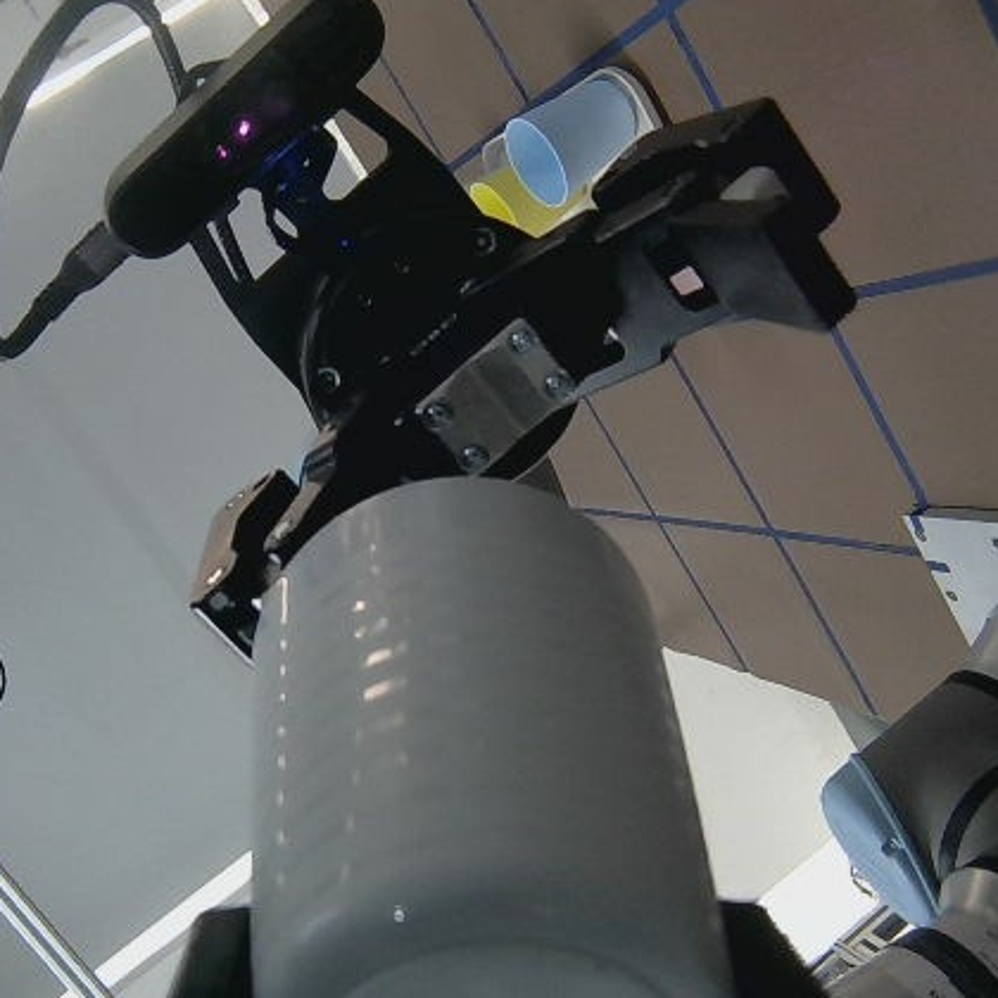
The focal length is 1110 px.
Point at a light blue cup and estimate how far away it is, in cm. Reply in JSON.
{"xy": [561, 143], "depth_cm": 84.8}
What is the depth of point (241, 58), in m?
0.28
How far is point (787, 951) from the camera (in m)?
0.14
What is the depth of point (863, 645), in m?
1.11
